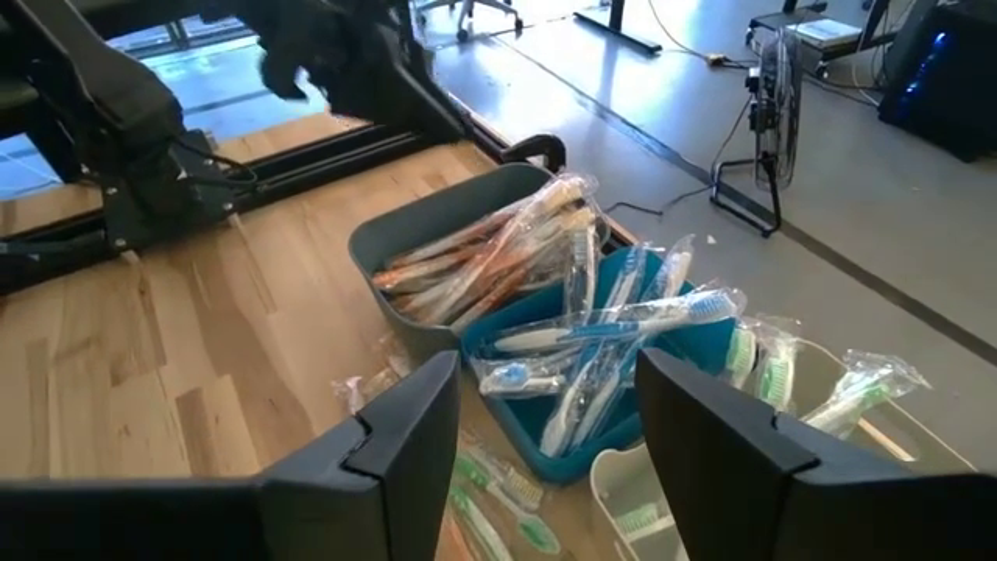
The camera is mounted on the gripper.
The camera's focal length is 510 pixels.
For the fingers to line up with the blue bin located at (697, 343), the hand should shift 5.2 in right.
The straight-line distance between the gripper tips and the toothbrush located at (531, 524) is 10.3 in.
Ignoring sideways offset, the blue bin located at (697, 343) is ahead of the fingertips along the gripper's pointing direction by 9.8 in.
Distance from the fingertips to the grey bin located at (458, 204): 15.2 in.
